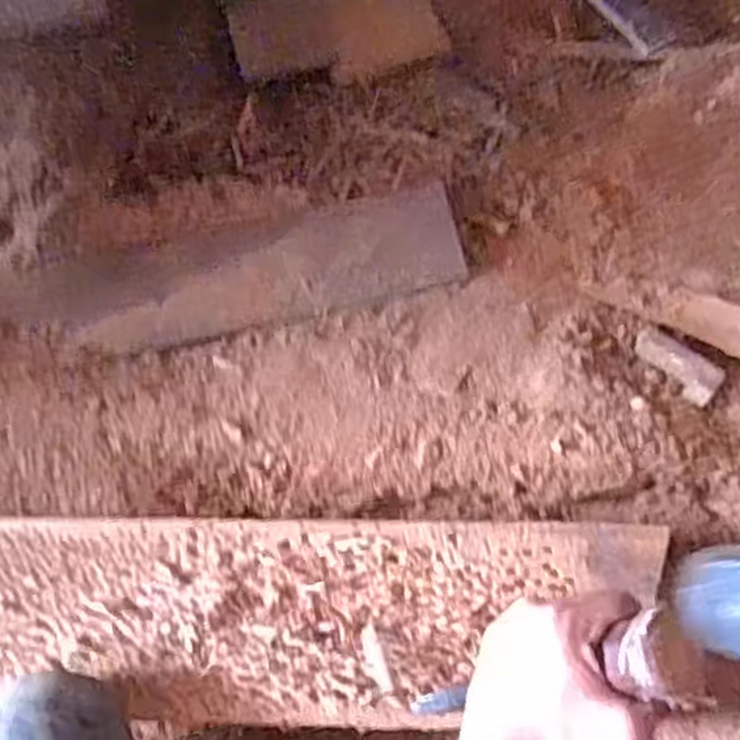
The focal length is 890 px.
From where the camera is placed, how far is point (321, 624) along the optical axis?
555 mm

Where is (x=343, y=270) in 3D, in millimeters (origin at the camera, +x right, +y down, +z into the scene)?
(-20, -77, 696)

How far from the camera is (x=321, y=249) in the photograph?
2.299ft

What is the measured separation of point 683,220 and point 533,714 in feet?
1.668

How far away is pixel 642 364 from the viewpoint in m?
0.700

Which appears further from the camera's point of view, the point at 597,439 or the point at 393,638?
the point at 597,439

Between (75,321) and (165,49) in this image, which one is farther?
(165,49)

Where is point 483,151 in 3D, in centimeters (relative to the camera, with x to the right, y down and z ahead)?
(10.0, -19.2, 78.1)

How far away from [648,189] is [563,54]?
158 mm

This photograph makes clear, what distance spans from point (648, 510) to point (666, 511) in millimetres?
12

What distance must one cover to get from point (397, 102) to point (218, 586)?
1.490 ft

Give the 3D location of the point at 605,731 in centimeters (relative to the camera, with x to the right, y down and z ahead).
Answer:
(10.1, 15.5, 38.0)

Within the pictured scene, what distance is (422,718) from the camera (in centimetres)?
53.7

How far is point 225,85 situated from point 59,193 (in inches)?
6.99

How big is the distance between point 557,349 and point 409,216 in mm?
157

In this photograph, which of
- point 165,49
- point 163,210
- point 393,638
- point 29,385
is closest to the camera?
point 393,638

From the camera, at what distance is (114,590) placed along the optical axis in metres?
0.567

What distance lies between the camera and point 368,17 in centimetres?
82.1

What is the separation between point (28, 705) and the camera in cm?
49.3

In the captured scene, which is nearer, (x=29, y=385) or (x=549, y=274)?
(x=29, y=385)

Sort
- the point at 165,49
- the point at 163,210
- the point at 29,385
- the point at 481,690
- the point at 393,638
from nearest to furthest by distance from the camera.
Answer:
the point at 481,690 < the point at 393,638 < the point at 29,385 < the point at 163,210 < the point at 165,49

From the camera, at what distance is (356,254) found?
70.0cm

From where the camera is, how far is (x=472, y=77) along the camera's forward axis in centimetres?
81.6
